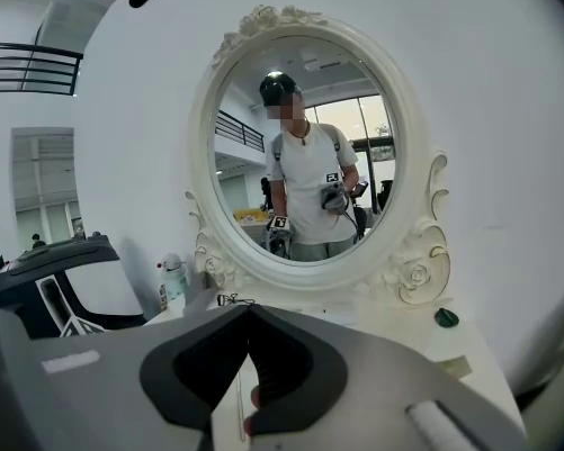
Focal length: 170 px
Input: how far away is point x=333, y=317 from the camera in this shot
a) 7.3 in
b) 13.1 in
Output: b)
Input: Which has more distance from the camera: point x=202, y=108 or point x=212, y=133?
a) point x=212, y=133
b) point x=202, y=108
Output: a)
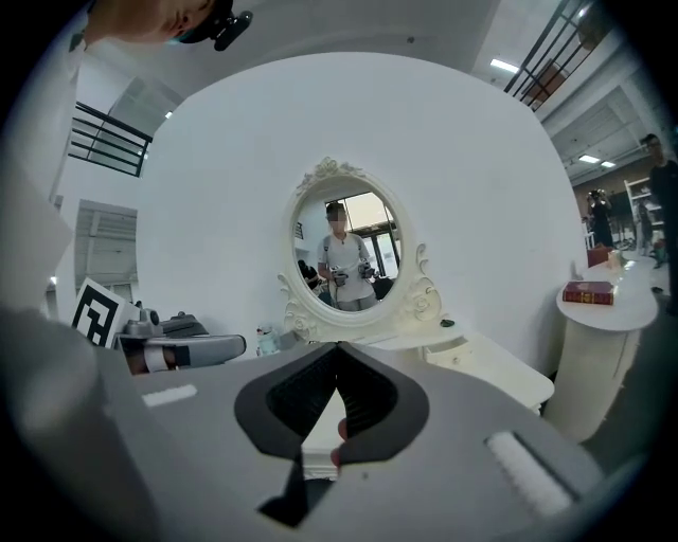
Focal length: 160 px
Input: how far away is point x=408, y=172 from the camera in this shot
a) 23.3 in
b) 16.2 in
Output: a)
Input: Which has more distance from the camera: point x=395, y=295 or point x=220, y=300?
a) point x=395, y=295
b) point x=220, y=300
Output: b)
